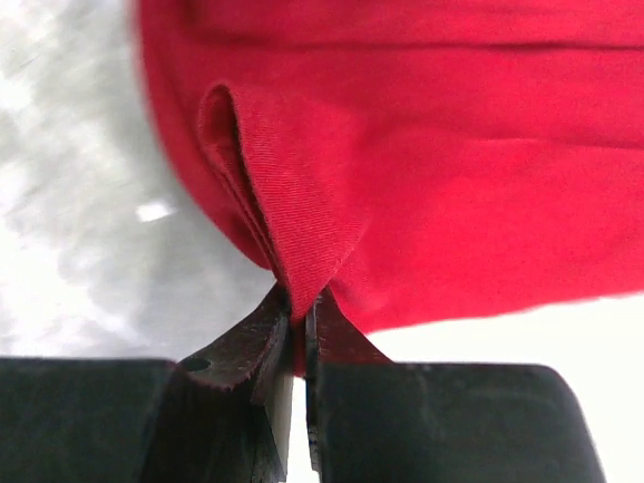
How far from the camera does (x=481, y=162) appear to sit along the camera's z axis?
0.669 feet

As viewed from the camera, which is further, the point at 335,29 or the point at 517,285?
the point at 517,285

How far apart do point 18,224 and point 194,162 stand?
65mm

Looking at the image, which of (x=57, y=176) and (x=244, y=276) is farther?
(x=244, y=276)

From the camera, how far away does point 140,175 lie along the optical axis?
0.162 meters

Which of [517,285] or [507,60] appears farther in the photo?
[517,285]

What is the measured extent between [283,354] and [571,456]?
0.229 feet

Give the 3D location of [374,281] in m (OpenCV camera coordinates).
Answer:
(0.024, 0.018, 0.205)

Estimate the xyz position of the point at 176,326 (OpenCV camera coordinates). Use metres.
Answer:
(-0.061, 0.036, 0.185)

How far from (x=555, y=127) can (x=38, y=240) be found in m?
0.228

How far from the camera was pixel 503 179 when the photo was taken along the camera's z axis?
0.689 feet

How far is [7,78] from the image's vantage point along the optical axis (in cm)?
13.9

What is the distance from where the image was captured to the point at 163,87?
0.154 m

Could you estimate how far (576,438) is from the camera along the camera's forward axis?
3.1 cm

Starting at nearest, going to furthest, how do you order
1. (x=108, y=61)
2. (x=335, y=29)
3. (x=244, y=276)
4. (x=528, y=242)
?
(x=108, y=61) → (x=335, y=29) → (x=244, y=276) → (x=528, y=242)

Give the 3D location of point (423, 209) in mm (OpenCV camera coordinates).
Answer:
(47, -15, 202)

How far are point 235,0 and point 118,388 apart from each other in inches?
6.09

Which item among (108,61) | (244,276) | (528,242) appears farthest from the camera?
(528,242)

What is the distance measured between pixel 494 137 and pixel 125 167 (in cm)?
16.0

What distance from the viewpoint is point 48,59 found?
0.141m

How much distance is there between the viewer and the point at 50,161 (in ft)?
0.492

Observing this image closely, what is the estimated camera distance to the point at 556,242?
9.10 inches
